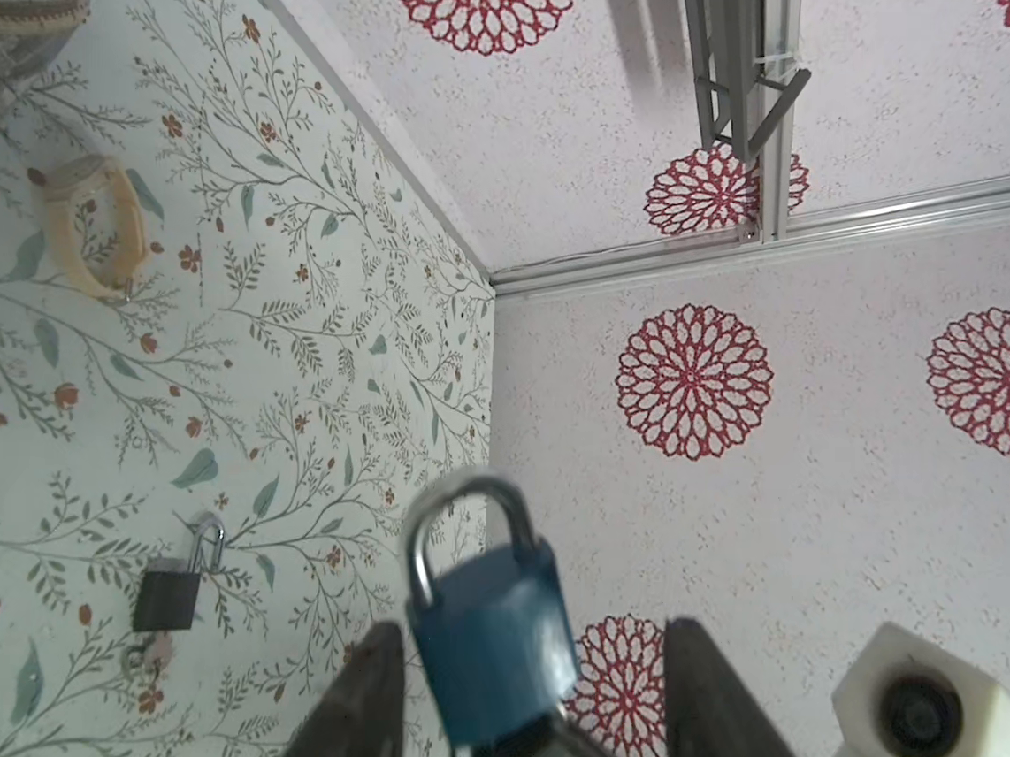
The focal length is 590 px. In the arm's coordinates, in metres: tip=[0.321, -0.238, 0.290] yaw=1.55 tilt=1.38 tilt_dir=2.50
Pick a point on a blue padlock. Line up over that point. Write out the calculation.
Blue padlock: pixel (488, 616)
Where the gripper would land: (523, 654)
Gap right in the picture ≈ -0.007 m
Gap up in the picture ≈ 0.005 m
Picture right, in the arm's axes = (cos(yaw), sin(yaw)) = (cos(1.55), sin(1.55)) = (0.021, 1.000)
Picture up, in the arm's axes = (-sin(yaw), cos(yaw)) = (-1.000, 0.021)
Move = gap right · picture right + gap up · picture up = -0.007 · (0.021, 1.000) + 0.005 · (-1.000, 0.021) = (-0.005, -0.007) m
Target = tip + move = (0.321, -0.238) + (-0.005, -0.007) = (0.316, -0.245) m
Length of the move = √((-0.005)² + (-0.007)²) = 0.009 m
Lined up before moving (within 0.02 m)? 0.009 < 0.02, so yes
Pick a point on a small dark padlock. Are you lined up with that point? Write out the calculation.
Small dark padlock: pixel (164, 609)
Where the gripper would land: (523, 654)
Gap right in the picture ≈ 0.178 m (measured in the arm's xy plane; from this camera angle, the point appears left of the landing spot)
Gap up in the picture ≈ 0.013 m
Picture right, in the arm's axes = (cos(yaw), sin(yaw)) = (cos(1.55), sin(1.55)) = (0.021, 1.000)
Picture up, in the arm's axes = (-sin(yaw), cos(yaw)) = (-1.000, 0.021)
Move = gap right · picture right + gap up · picture up = 0.178 · (0.021, 1.000) + 0.013 · (-1.000, 0.021) = (-0.009, 0.178) m
Target = tip + move = (0.321, -0.238) + (-0.009, 0.178) = (0.312, -0.060) m
Length of the move = √((-0.009)² + 0.178²) = 0.178 m
Lined up (within 0.02 m)? 0.178 ≥ 0.02, so no
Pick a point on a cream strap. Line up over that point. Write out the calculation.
Cream strap: pixel (93, 174)
Where the gripper would land: (523, 654)
Gap right in the picture ≈ 0.070 m (measured in the arm's xy plane; from this camera angle, the point appears left of the landing spot)
Gap up in the picture ≈ 0.210 m
Picture right, in the arm's axes = (cos(yaw), sin(yaw)) = (cos(1.55), sin(1.55)) = (0.021, 1.000)
Picture up, in the arm's axes = (-sin(yaw), cos(yaw)) = (-1.000, 0.021)
Move = gap right · picture right + gap up · picture up = 0.070 · (0.021, 1.000) + 0.210 · (-1.000, 0.021) = (-0.209, 0.074) m
Target = tip + move = (0.321, -0.238) + (-0.209, 0.074) = (0.112, -0.164) m
Length of the move = √((-0.209)² + 0.074²) = 0.222 m
Lined up before moving (within 0.02 m)? 0.222 ≥ 0.02, so no
